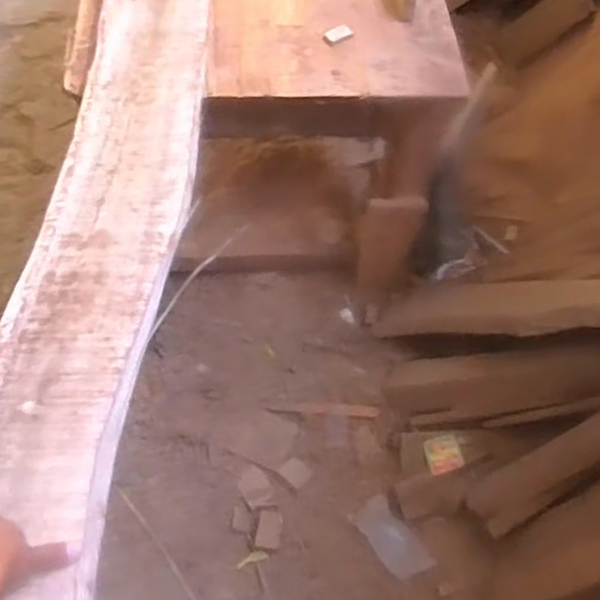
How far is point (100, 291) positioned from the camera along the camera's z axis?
85.0 centimetres

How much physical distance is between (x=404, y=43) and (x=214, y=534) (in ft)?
3.510

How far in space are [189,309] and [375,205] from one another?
0.533m

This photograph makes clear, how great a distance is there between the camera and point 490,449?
4.893ft

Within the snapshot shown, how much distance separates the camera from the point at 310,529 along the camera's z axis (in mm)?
1478

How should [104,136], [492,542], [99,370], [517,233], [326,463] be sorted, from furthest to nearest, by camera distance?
[517,233], [326,463], [492,542], [104,136], [99,370]

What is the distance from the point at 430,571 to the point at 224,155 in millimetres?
1077

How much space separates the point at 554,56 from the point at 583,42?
0.124m

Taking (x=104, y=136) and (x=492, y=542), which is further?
(x=492, y=542)

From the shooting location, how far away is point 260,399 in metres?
1.614

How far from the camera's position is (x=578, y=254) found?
5.043ft

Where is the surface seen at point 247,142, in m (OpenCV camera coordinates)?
(-0.136, -0.413, 1.734)

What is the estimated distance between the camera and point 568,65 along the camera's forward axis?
80.70 inches

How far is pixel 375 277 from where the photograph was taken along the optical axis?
5.269ft

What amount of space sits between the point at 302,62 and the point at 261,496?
3.032ft

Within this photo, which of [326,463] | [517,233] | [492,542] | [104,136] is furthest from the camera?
[517,233]

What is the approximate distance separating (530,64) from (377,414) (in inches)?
54.56

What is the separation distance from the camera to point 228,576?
4.738 feet

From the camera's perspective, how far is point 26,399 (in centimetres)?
77.6

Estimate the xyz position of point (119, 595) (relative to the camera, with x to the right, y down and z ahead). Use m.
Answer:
(-0.354, 0.583, 1.423)

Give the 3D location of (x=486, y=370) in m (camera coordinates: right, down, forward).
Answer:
(0.426, 0.159, 1.516)

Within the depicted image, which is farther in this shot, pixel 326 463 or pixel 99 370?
pixel 326 463

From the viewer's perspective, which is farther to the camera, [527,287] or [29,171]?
[29,171]
